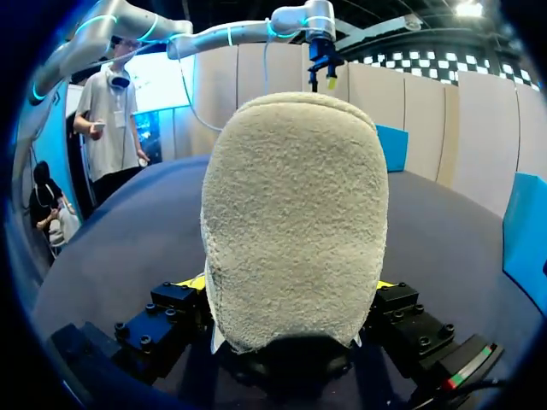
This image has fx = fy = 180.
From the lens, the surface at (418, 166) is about 1960 mm away.
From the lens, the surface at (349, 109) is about 55 mm away.
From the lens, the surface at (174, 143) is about 1590 mm away.
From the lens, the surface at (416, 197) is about 308 mm away.
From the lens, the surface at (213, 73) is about 1362 mm away.
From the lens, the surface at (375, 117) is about 1930 mm away.
